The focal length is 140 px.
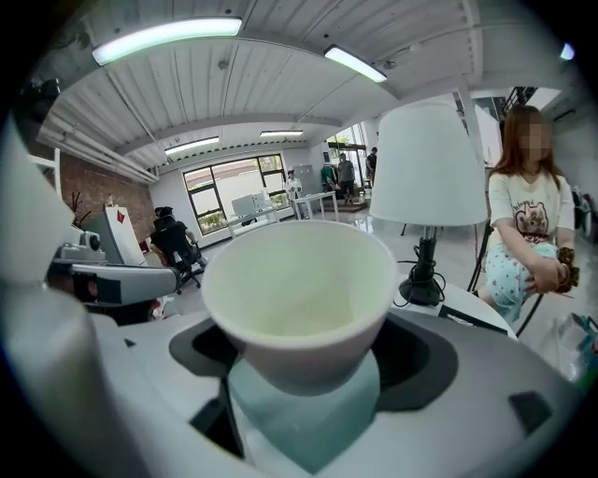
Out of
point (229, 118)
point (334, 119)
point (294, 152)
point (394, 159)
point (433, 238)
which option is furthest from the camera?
point (294, 152)

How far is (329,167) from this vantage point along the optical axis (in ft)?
16.77

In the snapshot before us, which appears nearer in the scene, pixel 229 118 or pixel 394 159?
pixel 394 159

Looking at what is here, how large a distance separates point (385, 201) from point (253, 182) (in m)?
5.00

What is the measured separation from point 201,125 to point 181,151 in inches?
57.57

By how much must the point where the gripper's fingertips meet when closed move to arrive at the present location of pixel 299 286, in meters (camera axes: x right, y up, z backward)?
(0.005, 0.014, -0.005)

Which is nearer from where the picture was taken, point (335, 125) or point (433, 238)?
point (433, 238)

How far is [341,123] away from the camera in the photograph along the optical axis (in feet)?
11.61

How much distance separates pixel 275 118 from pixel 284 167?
209.8 cm

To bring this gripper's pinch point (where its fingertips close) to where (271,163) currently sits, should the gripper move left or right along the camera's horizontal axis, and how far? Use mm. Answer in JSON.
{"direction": "left", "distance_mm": 1092}

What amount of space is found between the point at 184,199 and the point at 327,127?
4.92 metres

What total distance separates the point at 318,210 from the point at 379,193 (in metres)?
4.77

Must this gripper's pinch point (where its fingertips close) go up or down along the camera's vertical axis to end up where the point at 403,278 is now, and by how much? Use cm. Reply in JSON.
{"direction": "down", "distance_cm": 4.7}

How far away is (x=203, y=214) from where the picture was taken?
12.809 feet

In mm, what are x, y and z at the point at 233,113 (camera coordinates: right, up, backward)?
(-1389, 2522, -2121)

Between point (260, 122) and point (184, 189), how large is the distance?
2.92m

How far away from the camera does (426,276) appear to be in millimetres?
237

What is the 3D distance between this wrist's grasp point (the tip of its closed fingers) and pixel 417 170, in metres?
0.23

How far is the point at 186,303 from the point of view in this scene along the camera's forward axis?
147.0 centimetres

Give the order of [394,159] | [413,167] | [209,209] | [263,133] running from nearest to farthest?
[413,167] < [394,159] < [263,133] < [209,209]

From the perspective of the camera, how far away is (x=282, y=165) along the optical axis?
4785 mm

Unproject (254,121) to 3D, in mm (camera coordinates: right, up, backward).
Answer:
(-1024, 2516, -2448)

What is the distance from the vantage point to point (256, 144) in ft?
13.23

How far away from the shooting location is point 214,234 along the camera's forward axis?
4052 mm

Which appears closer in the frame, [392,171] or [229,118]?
[392,171]

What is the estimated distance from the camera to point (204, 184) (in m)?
3.75

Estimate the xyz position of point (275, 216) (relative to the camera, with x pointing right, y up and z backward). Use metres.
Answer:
(-0.412, 0.343, -2.115)
